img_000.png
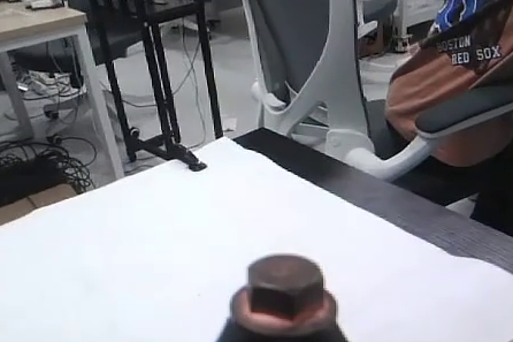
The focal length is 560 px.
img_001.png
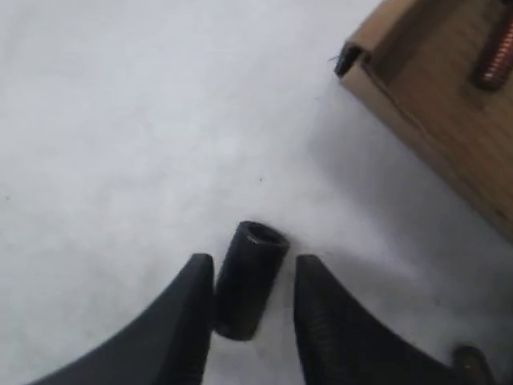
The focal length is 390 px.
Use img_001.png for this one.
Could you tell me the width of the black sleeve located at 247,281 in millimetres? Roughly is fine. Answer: I'd put it at 17 mm.
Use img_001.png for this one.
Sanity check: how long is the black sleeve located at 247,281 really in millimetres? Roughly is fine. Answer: Maybe 36 mm.
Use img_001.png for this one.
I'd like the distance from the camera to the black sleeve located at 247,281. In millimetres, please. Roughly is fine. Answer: I'd estimate 118 mm.
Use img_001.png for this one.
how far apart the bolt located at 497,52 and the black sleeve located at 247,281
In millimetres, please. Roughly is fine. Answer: Estimated: 99 mm.
